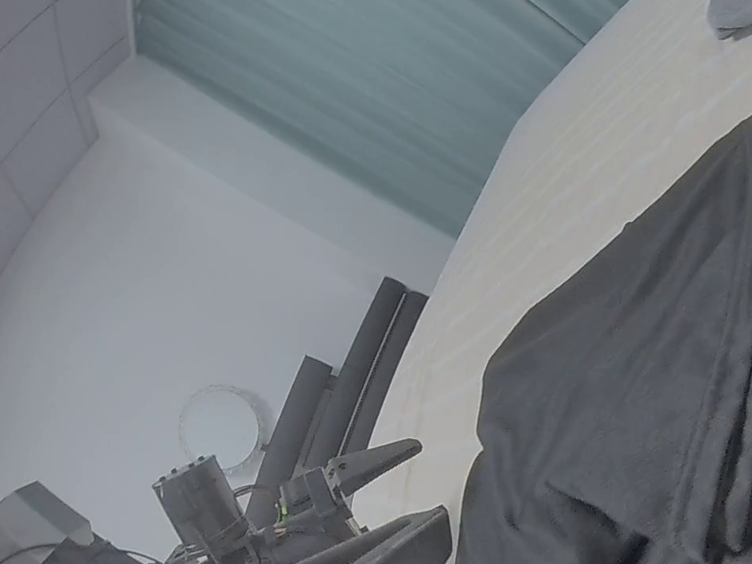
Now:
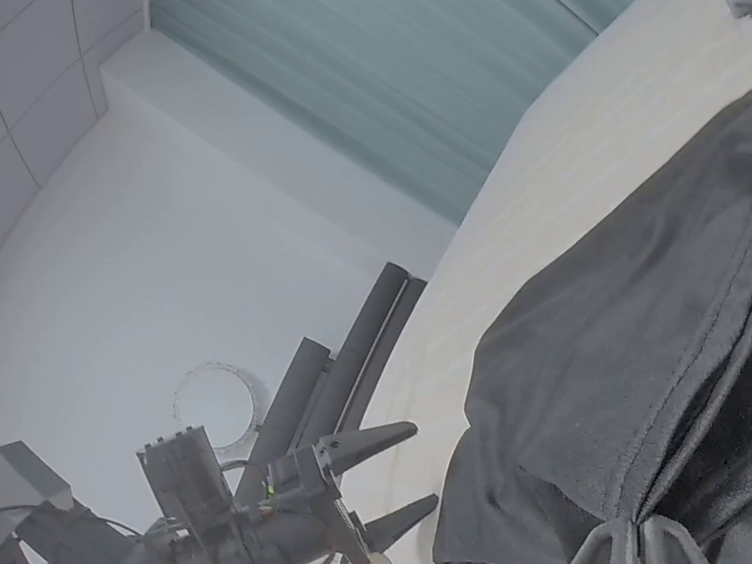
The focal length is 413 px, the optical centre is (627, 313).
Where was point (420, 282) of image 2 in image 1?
[419, 297]
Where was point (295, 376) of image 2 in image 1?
[298, 395]
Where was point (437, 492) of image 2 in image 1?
[450, 511]
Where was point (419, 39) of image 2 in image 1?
[407, 55]
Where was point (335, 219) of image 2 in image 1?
[331, 238]
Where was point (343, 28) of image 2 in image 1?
[330, 47]
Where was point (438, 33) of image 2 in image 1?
[425, 49]
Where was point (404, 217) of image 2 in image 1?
[399, 232]
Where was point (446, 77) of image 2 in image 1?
[435, 92]
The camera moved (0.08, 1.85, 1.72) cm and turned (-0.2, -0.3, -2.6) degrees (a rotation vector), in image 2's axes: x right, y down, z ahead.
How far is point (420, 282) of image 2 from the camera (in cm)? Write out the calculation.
Same point in image 1: (419, 297)
Lens distortion: too large to triangulate
Depth by eye: about 239.7 cm
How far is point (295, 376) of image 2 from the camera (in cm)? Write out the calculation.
Same point in image 1: (298, 395)
Lens distortion: too large to triangulate
Depth by eye: about 181.0 cm
